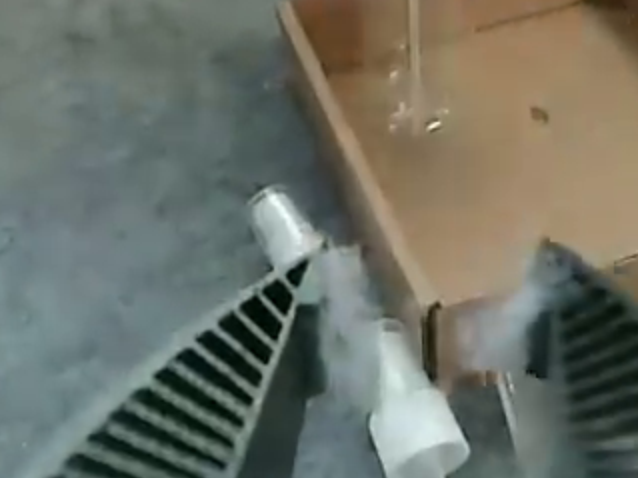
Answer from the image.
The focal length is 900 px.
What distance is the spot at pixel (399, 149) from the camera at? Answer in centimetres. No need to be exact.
Looks like 34 centimetres.
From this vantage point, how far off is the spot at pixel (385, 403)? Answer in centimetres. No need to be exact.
About 25 centimetres from the camera.
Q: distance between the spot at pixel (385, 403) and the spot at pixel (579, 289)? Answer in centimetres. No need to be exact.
Estimated: 14 centimetres.
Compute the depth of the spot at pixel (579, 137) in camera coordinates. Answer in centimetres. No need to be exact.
33 centimetres from the camera.
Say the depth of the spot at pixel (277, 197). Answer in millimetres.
About 303 millimetres.
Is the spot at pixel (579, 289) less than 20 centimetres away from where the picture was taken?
Yes.
